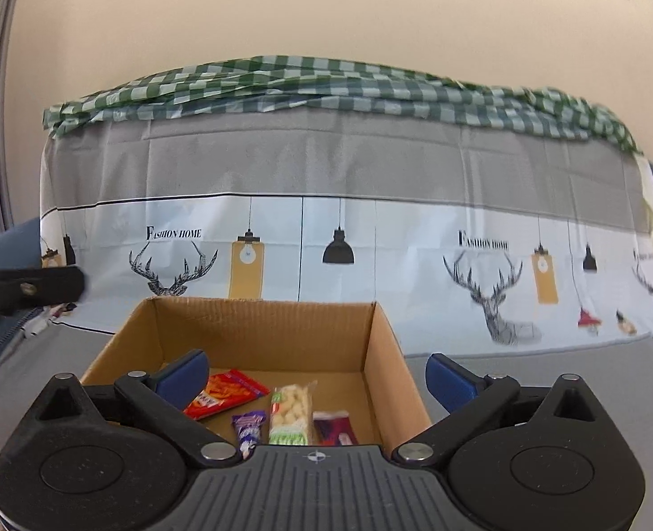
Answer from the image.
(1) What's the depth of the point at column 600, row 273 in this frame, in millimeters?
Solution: Somewhere near 615 mm.
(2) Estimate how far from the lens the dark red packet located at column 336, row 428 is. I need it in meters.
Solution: Roughly 0.312 m.
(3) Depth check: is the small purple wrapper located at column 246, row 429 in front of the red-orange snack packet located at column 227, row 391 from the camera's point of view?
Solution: Yes.
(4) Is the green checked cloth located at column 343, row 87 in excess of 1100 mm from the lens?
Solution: No.
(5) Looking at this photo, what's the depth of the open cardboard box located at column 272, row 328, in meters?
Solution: The open cardboard box located at column 272, row 328 sits about 0.381 m away.
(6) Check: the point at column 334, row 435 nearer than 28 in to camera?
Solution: Yes.
